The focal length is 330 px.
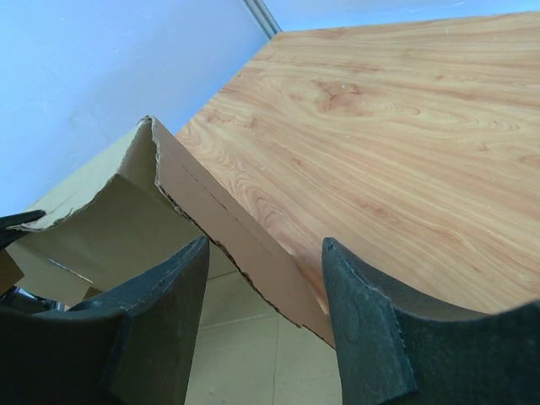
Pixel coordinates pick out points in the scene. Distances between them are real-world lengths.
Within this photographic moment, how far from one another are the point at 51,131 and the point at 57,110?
5.1 cm

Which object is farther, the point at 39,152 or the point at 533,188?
the point at 39,152

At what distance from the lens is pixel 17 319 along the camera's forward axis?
41mm

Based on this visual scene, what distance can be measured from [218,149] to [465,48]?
39.1 centimetres

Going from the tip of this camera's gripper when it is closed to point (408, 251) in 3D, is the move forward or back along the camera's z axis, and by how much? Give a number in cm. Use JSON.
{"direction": "forward", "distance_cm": 10.2}

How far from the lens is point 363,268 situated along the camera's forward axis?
0.344 feet

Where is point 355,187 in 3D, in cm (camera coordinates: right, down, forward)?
(8.7, -1.3, 32.6)

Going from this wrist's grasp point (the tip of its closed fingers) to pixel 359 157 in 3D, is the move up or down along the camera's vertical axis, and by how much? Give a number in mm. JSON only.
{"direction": "up", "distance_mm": 66}

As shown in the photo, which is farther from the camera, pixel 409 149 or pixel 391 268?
pixel 409 149

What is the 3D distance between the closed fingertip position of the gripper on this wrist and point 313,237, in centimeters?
17.9

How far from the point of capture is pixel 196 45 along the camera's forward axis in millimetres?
794

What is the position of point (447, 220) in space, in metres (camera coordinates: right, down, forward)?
(0.137, 0.015, 0.247)

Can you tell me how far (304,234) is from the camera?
329 mm

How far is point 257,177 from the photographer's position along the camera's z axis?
450 millimetres

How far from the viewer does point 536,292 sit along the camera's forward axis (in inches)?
7.40

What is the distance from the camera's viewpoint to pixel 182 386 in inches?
4.16

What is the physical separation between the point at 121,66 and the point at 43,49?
5.94 inches

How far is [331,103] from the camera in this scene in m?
0.45

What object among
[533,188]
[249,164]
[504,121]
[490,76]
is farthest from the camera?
[249,164]

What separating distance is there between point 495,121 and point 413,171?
76 millimetres

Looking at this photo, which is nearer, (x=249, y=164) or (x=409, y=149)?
(x=409, y=149)

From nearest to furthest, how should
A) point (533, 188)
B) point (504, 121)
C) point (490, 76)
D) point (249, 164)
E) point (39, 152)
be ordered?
point (533, 188), point (504, 121), point (490, 76), point (249, 164), point (39, 152)

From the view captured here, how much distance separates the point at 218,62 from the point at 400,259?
2.421 ft

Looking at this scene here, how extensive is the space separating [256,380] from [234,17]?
0.81 metres

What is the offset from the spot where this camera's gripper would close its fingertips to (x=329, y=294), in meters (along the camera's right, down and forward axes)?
(0.031, 0.019, -0.016)

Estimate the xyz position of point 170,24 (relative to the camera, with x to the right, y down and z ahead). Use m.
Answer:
(-0.225, -0.410, 0.755)

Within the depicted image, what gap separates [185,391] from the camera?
111 mm
